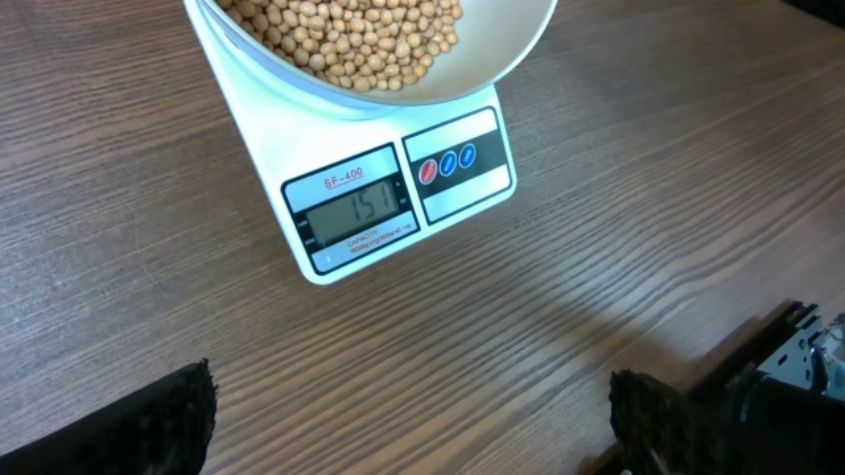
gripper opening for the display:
22 mm.
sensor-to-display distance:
239 mm.
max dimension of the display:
50 mm.
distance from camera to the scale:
243 mm.
